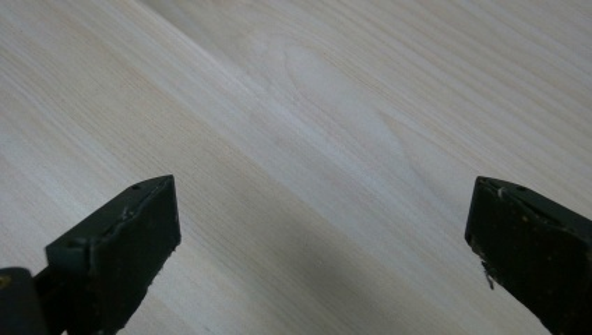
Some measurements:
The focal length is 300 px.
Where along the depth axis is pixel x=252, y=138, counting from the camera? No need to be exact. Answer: 17 cm
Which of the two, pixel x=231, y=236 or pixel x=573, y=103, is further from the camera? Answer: Pixel x=573, y=103
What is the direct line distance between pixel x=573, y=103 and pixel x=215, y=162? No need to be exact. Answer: 22 cm
